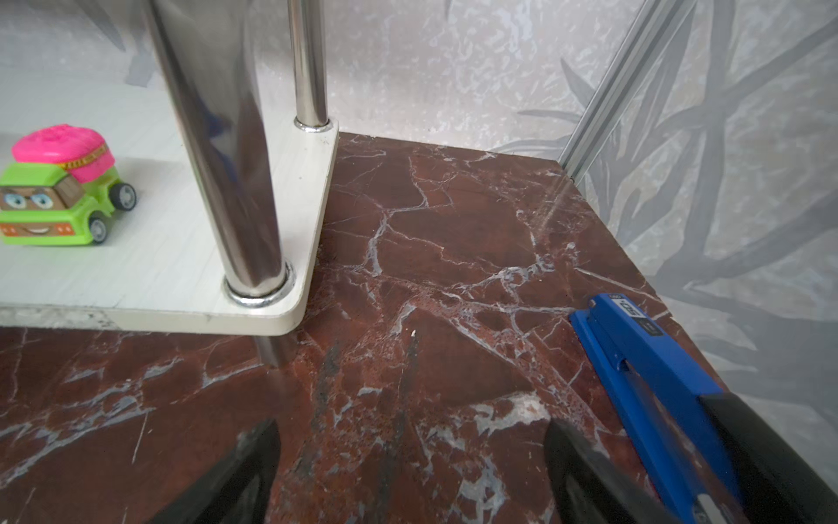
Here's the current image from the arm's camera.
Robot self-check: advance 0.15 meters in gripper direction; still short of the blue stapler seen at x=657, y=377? Nope
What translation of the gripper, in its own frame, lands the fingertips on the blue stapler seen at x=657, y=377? Using the gripper's own axes, the move from the fingertips to the blue stapler seen at x=657, y=377 is 153 millimeters right, 50 millimeters down and 67 millimeters forward.
